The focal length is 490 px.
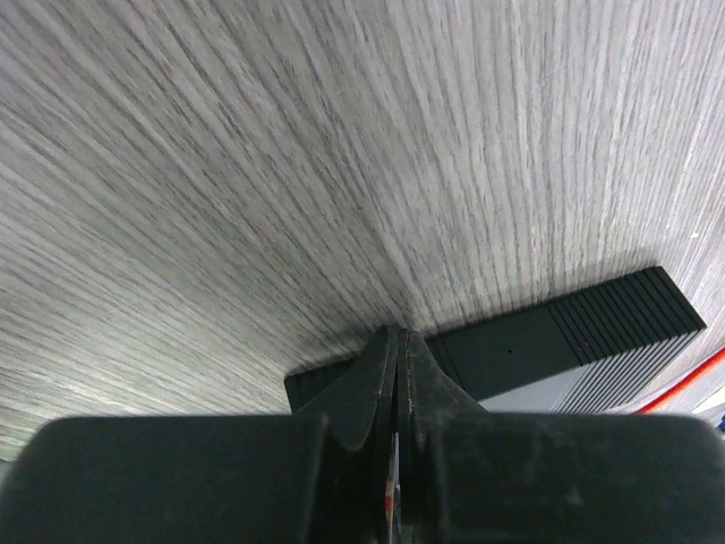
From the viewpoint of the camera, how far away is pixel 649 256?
0.165m

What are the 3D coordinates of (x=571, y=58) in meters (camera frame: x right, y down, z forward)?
(0.040, -0.041, 0.089)

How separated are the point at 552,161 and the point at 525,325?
0.222 ft

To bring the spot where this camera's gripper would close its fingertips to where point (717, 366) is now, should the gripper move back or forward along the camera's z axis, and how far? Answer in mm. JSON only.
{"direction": "forward", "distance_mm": 192}

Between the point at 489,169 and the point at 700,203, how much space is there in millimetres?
89

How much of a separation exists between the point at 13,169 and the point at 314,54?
48 mm

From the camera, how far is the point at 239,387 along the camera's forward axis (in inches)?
5.77

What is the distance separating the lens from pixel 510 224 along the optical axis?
0.125 m

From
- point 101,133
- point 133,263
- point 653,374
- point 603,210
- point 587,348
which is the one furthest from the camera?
point 653,374

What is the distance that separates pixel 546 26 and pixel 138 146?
71 mm

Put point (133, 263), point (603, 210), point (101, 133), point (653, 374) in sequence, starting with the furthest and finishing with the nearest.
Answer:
point (653, 374) → point (603, 210) → point (133, 263) → point (101, 133)

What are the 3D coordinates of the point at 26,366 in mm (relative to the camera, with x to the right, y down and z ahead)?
(-73, 21, 112)

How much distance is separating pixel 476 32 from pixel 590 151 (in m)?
0.048

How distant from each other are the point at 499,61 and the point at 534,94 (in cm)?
1.3

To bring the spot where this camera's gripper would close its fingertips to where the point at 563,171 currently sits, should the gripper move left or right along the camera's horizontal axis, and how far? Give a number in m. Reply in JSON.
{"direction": "right", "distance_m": 0.039}

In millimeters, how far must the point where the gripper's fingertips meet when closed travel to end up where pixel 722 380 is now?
388

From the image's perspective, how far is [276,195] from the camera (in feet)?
0.313

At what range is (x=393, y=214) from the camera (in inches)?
4.28

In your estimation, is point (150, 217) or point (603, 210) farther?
point (603, 210)

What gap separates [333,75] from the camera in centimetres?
7.9

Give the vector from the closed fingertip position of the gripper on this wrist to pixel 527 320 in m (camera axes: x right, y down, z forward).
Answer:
(0.047, -0.002, 0.013)

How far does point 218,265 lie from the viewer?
4.14 inches

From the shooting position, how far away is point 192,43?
7.0 centimetres

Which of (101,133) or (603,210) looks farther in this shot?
(603,210)

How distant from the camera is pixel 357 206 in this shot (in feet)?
0.340

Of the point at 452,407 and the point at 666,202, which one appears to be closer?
the point at 452,407

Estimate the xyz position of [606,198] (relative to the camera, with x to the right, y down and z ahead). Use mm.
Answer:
(67, -20, 129)
